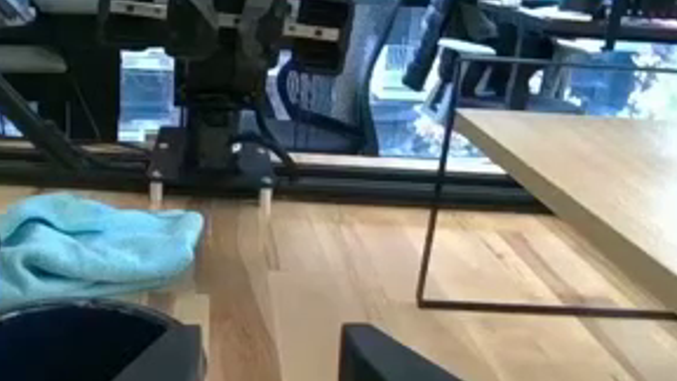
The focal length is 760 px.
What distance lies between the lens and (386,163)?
35.25 inches

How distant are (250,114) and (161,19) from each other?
8.60 inches

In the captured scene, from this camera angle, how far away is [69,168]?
737mm

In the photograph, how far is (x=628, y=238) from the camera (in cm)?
30.7

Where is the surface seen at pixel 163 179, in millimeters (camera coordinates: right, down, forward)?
(-171, -10, 726)

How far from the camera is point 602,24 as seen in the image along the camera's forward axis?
249.3cm

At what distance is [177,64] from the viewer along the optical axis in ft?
2.444

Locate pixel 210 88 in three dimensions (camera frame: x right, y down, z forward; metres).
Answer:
(-0.126, -0.099, 0.734)

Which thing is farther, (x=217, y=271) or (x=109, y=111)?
(x=109, y=111)

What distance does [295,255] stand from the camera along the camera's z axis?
25.12 inches

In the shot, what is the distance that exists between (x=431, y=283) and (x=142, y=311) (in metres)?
0.334

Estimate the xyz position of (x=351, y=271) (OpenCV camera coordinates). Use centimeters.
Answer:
(0.8, 6.5, 61.5)

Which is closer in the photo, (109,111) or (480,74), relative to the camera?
(109,111)

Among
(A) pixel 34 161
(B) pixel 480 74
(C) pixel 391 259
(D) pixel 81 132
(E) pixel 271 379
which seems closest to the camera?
(E) pixel 271 379

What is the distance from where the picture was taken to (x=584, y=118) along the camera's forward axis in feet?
1.727

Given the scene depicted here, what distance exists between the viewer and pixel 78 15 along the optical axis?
1069 mm

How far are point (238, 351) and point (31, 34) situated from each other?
2.800 feet

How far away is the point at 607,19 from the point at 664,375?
6.958ft

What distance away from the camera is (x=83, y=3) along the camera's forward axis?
109.8 cm

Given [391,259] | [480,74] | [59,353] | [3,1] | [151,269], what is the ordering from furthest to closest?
[480,74], [3,1], [391,259], [151,269], [59,353]

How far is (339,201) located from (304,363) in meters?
0.326

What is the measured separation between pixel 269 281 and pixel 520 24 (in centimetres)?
234.5

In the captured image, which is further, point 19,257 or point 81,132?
point 81,132
